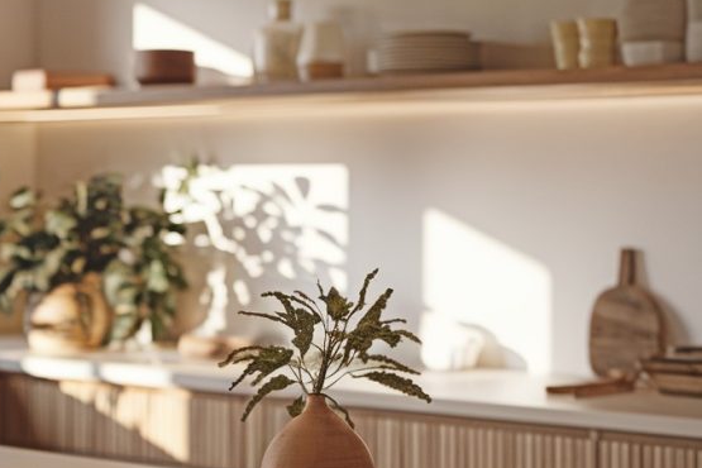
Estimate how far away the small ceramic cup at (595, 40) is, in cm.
428.1
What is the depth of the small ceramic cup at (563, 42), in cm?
434.8
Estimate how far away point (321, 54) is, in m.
4.914
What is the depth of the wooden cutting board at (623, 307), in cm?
446.1
